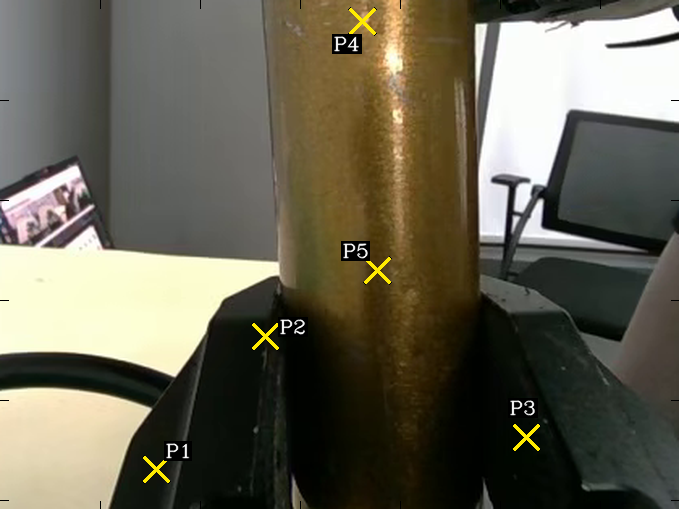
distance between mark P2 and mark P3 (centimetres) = 3.0
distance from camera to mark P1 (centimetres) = 6.2
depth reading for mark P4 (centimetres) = 7.4
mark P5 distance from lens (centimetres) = 7.7
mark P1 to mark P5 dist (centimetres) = 3.3
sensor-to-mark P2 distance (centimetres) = 7.5
